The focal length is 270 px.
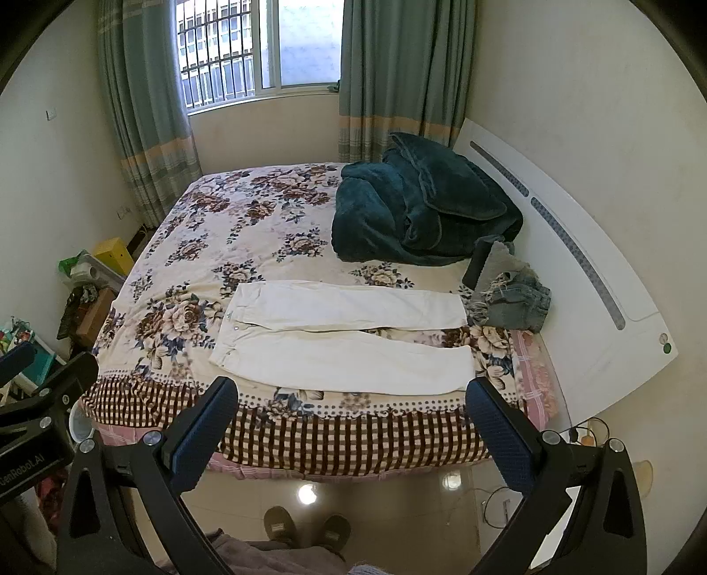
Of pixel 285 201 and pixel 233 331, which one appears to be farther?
pixel 285 201

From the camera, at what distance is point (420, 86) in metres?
1.370

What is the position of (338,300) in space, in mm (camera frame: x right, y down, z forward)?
(-39, 4, 962)

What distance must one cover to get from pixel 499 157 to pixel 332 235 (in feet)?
3.345

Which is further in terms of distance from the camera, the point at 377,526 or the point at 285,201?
the point at 285,201

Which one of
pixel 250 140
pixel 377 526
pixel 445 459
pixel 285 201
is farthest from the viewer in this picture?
pixel 250 140

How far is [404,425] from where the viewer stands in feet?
2.296

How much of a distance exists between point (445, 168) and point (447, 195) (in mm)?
169

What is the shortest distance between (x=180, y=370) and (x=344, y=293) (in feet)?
2.114

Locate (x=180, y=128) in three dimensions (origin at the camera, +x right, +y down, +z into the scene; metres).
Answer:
(-1.307, -1.323, 1.488)

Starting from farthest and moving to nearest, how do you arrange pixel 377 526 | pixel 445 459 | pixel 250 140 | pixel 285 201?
pixel 250 140
pixel 285 201
pixel 377 526
pixel 445 459

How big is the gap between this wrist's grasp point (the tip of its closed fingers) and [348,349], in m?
0.727

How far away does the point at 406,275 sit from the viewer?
41.87 inches

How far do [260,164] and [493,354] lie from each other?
2066mm

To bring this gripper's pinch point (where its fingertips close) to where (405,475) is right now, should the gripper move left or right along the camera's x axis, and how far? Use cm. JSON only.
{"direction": "right", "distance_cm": 16.9}

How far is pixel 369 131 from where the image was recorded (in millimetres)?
1636

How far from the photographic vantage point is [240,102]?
1512mm

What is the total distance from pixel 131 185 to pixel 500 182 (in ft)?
9.375

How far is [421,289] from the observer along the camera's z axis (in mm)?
1021

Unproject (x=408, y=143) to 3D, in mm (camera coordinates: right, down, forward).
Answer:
(299, -797, 1200)

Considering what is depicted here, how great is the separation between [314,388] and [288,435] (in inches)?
6.32

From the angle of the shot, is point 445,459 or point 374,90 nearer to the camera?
point 445,459

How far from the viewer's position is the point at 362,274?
105.9 centimetres

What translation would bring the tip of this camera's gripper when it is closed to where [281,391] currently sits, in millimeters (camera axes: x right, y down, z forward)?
(-199, 231, 616)

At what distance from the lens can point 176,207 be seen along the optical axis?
1.459m

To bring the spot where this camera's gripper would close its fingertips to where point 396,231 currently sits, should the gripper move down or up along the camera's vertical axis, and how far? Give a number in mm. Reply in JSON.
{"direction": "up", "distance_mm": 310}

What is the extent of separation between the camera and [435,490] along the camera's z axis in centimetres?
91.7
